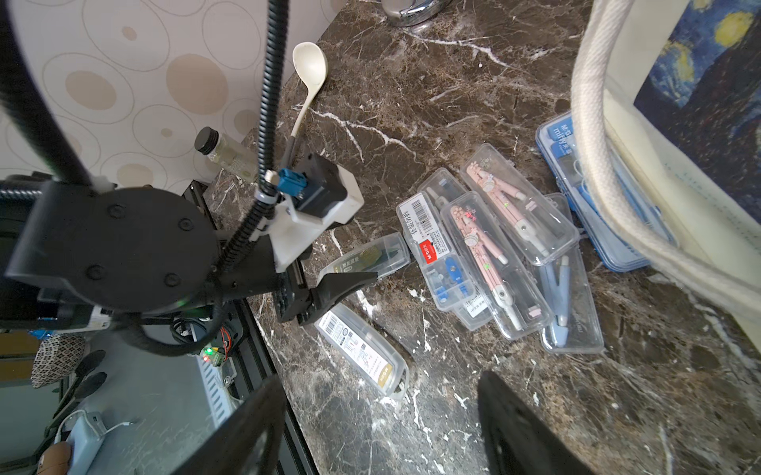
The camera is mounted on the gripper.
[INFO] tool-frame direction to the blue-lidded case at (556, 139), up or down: up
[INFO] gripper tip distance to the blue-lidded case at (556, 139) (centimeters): 29.8
